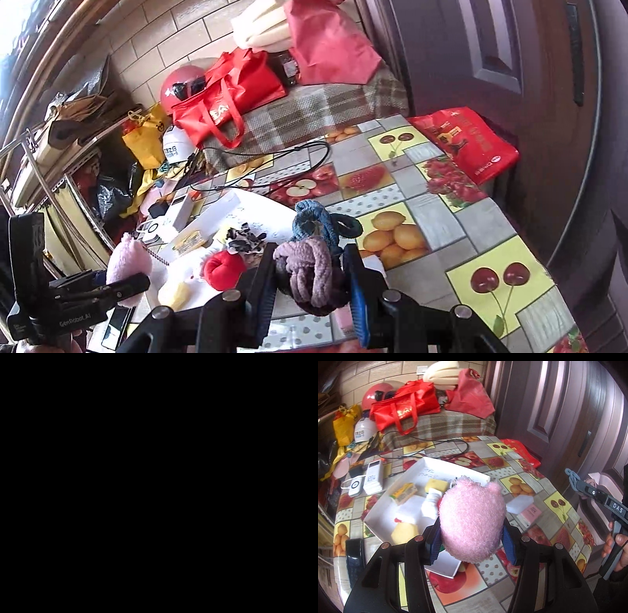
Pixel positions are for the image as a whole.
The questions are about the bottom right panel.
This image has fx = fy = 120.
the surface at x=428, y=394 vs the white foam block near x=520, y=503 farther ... the surface at x=428, y=394
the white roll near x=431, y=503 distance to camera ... 259 mm
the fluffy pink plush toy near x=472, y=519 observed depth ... 83 mm
